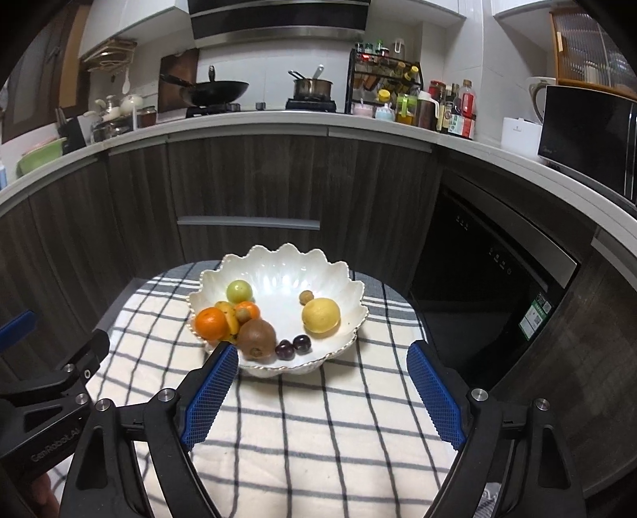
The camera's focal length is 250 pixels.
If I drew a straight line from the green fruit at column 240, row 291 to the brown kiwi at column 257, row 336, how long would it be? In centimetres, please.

That's roughly 11.1 centimetres.

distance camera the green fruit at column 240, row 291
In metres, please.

The depth is 0.406 metres.

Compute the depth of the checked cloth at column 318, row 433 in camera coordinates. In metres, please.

Around 0.254 metres.

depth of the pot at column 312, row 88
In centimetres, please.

84.1 centimetres.

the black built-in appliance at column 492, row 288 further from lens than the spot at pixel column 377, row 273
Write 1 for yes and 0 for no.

0

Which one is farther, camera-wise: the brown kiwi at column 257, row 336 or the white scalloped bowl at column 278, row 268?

I'd go with the white scalloped bowl.

